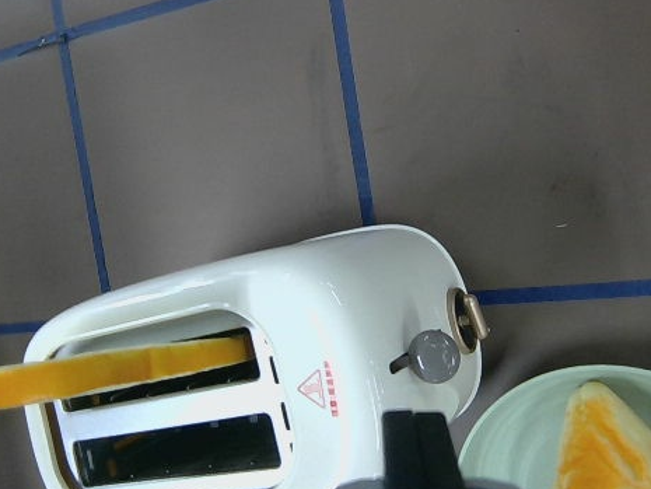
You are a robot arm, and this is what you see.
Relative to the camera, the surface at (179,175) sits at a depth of 506 millimeters.
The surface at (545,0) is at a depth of 372 millimeters.
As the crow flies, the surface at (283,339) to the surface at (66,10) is 379 millimeters.
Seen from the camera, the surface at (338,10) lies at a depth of 429 millimeters.
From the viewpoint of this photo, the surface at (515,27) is 382 millimeters away.
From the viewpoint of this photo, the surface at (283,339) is 295 millimeters away.
